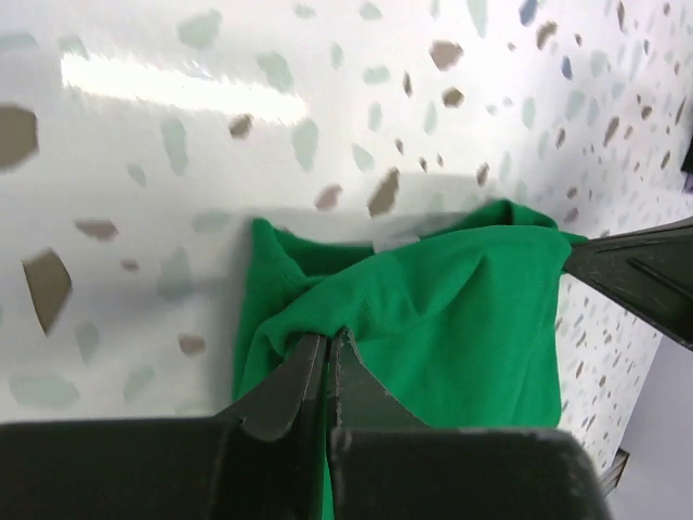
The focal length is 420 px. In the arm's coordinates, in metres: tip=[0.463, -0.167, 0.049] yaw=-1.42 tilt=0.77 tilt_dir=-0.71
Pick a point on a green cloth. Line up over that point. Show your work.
Green cloth: pixel (448, 313)
Spot straight below the gripper: (274, 292)
Offset right in the picture ≈ 0.067 m
Offset up in the picture ≈ -0.014 m
Picture right, in the arm's axes = (cos(yaw), sin(yaw)) = (cos(-1.42), sin(-1.42)) = (0.150, -0.989)
Picture up, in the arm's axes = (-sin(yaw), cos(yaw)) = (0.989, 0.150)
Move = offset right × picture right + offset up × picture up = 0.067 × (0.150, -0.989) + (-0.014) × (0.989, 0.150) = (-0.004, -0.068) m
New position = tip + move = (0.463, -0.167) + (-0.004, -0.068) = (0.459, -0.235) m
Length of the move = √((-0.004)² + (-0.068)²) = 0.068 m
Lined up to begin with (within 0.02 m)? 0.068 ≥ 0.02, so no
